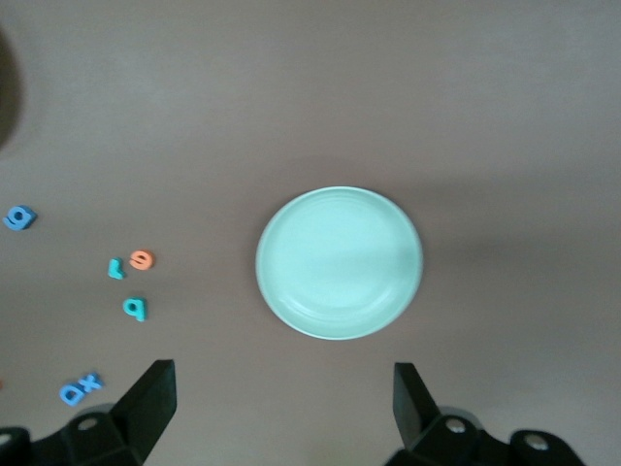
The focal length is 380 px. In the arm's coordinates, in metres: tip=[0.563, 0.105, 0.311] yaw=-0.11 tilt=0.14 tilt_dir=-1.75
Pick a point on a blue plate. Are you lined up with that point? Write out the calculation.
Blue plate: pixel (340, 252)
Going straight down, the gripper lands at: (303, 220)
Error right in the picture ≈ 0.045 m
Error up in the picture ≈ -0.042 m
Picture right, in the arm's axes = (cos(yaw), sin(yaw)) = (cos(-0.11), sin(-0.11)) = (0.994, -0.110)
Picture up, in the arm's axes = (-sin(yaw), cos(yaw)) = (0.110, 0.994)
Move = error right · picture right + error up · picture up = 0.045 · (0.994, -0.110) + (-0.042) · (0.110, 0.994) = (0.040, -0.047) m
Target = tip + move = (0.563, 0.105) + (0.040, -0.047) = (0.603, 0.058) m
Length of the move = √(0.040² + (-0.047)²) = 0.062 m
Lined up (within 0.02 m)? 0.062 ≥ 0.02, so no
